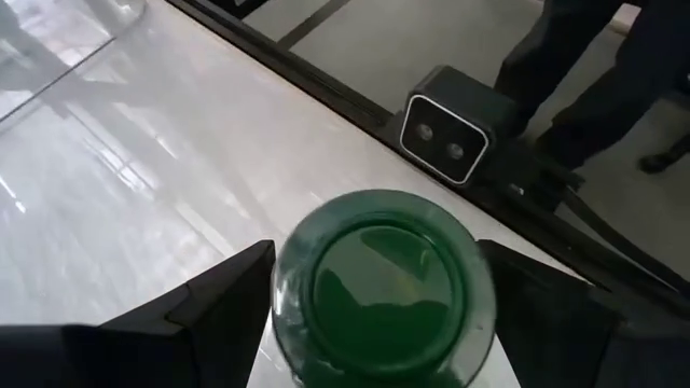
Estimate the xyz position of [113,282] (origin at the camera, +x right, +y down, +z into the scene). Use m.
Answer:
(-0.127, 0.046, 0.188)

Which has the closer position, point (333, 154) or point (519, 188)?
point (519, 188)

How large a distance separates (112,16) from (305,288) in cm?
33.7

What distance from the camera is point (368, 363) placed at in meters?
0.070

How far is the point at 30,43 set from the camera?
28.1cm

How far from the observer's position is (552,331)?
0.235ft

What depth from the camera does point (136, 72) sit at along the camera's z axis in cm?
26.2

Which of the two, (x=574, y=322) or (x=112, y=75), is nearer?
(x=574, y=322)

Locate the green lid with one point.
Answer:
(283, 322)

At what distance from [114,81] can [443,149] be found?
24.5cm

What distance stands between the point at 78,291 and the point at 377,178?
0.178m

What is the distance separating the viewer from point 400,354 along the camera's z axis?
2.79 inches

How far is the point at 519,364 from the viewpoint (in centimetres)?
8.3

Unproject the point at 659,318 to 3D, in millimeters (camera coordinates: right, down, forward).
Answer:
(55, 21, 61)

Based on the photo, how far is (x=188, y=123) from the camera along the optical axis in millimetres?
238

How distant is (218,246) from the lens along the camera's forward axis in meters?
0.196

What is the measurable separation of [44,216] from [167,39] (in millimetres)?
160

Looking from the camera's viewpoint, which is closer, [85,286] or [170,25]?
[85,286]
